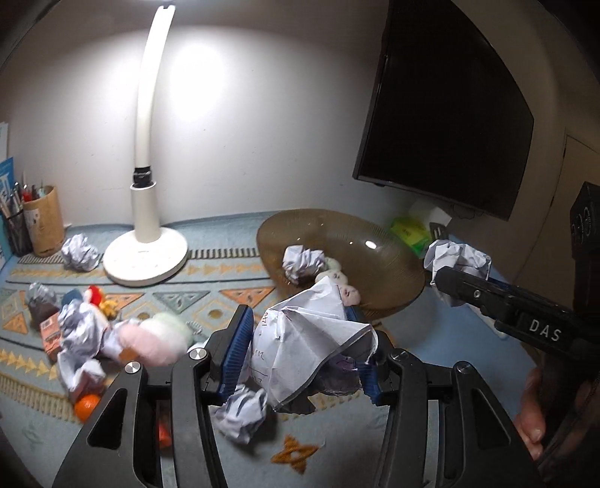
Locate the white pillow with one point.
I don't see the white pillow anywhere in the frame.
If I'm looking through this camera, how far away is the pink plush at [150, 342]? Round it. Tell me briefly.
It's about 14 centimeters away.
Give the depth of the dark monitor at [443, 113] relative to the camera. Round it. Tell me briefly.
That's 35 centimeters.
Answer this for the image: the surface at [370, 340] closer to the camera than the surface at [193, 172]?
yes
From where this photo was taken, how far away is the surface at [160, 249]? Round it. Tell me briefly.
That's 34 centimeters.
